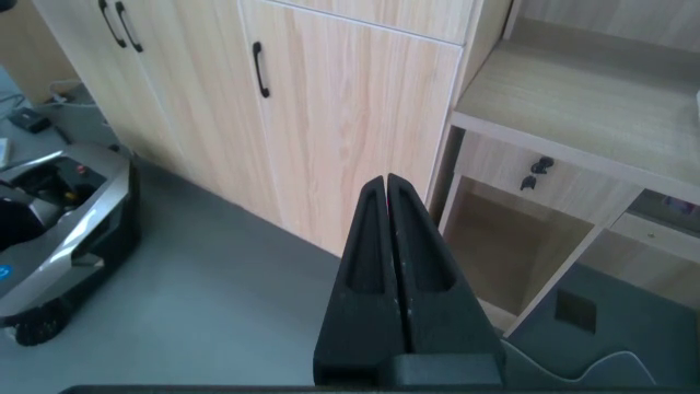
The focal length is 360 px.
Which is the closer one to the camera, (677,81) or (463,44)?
(463,44)

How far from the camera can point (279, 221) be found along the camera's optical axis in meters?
0.992

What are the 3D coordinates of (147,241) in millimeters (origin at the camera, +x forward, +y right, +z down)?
(1001, -556, 105)

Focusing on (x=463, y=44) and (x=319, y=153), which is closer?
(x=463, y=44)

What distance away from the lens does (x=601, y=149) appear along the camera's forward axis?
19.95 inches

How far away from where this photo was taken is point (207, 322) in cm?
86.4

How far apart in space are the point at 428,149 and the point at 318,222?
0.385 metres

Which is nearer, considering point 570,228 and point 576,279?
point 570,228

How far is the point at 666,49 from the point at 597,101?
0.259 metres

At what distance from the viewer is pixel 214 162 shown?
0.946 m

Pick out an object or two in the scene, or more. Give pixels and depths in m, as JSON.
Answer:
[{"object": "cupboard doors", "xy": [350, 120], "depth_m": 0.654}, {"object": "grey floor", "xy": [197, 296], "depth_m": 0.905}]

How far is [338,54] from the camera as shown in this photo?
1.891 feet

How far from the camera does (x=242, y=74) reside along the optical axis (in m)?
0.699

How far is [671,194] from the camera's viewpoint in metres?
0.483

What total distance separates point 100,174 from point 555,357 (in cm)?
122.3

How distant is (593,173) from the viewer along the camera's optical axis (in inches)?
20.77

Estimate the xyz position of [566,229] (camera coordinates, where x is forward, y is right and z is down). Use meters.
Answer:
(0.735, 0.449, 0.053)

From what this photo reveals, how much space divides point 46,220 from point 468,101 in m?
0.937
